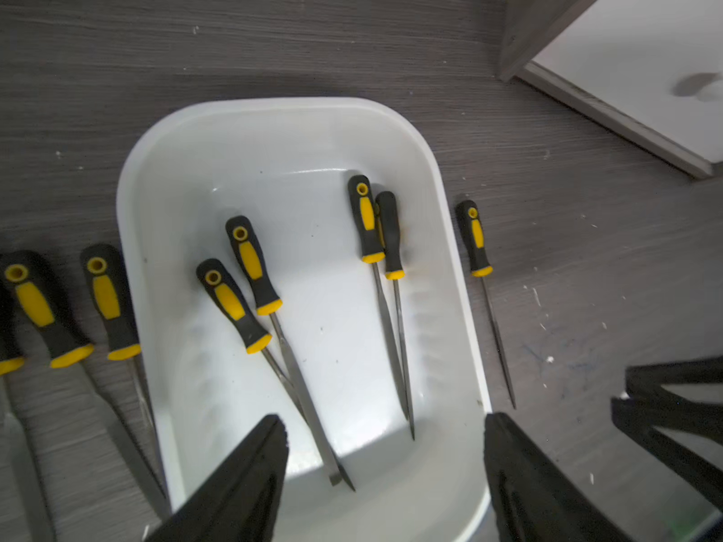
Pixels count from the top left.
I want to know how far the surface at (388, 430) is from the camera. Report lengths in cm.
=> 22.6 cm.
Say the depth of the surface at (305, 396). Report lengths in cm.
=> 20.8 cm.
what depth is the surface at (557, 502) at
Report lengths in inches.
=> 2.4 in.
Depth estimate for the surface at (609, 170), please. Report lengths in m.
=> 0.321 m.
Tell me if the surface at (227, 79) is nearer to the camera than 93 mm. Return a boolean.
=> False
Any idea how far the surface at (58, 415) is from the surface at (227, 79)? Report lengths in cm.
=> 21.3 cm.
